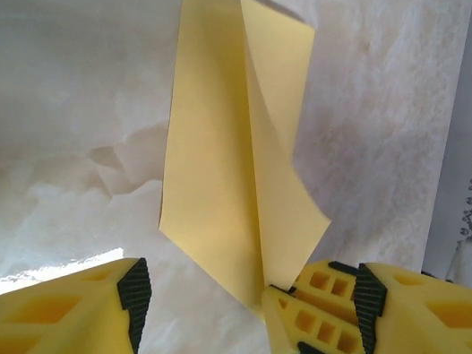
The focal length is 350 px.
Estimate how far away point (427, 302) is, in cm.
7.0
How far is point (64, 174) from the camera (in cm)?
12.3
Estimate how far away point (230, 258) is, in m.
0.20
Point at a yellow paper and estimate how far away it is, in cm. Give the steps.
Pixel: (241, 213)
Endpoints: (236, 297), (265, 6)
Size in pixels = √((265 - 236)² + (297 - 6)²) = 292 px
Real size ≈ 16.7 cm
Distance = focal length · real size / size in pixels = 350 · 16.7 / 292 = 20.0 cm
